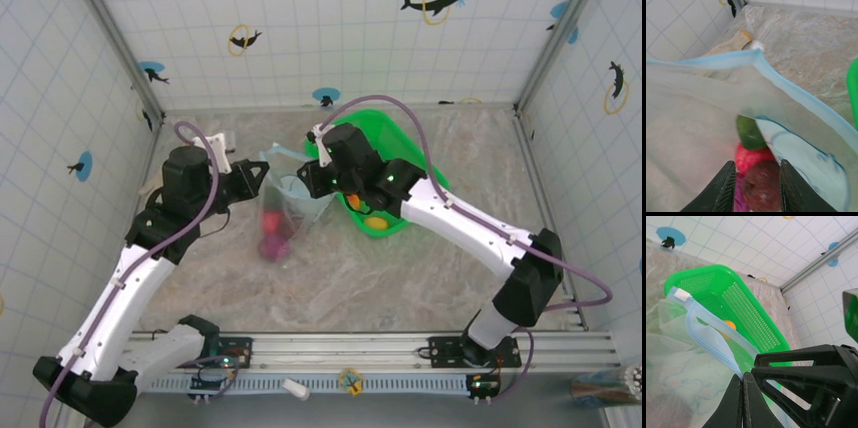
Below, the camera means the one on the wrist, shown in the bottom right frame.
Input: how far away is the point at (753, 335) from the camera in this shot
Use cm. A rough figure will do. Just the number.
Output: 58
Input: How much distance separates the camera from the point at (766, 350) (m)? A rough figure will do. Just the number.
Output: 0.58
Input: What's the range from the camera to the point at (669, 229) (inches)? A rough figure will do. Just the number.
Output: 20
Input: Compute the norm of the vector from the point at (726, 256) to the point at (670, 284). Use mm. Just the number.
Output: 368
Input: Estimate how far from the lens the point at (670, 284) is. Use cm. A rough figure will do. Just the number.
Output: 36
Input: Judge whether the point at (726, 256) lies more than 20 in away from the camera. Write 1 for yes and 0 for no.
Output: 1
